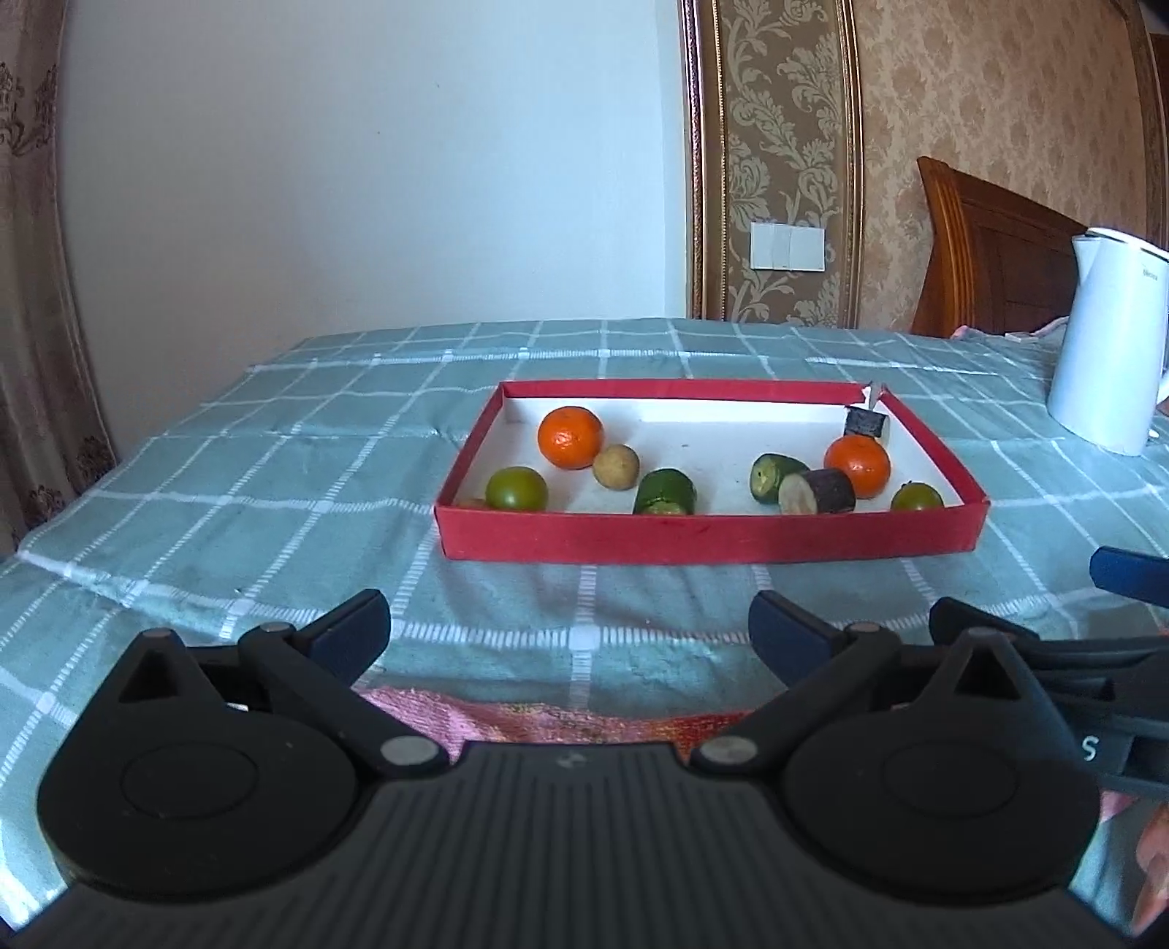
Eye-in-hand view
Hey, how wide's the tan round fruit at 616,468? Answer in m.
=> 0.028 m.
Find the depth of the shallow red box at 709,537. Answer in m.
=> 0.260 m.
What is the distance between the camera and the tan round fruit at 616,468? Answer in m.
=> 0.325 m.
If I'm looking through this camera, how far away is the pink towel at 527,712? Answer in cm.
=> 18.7 cm.
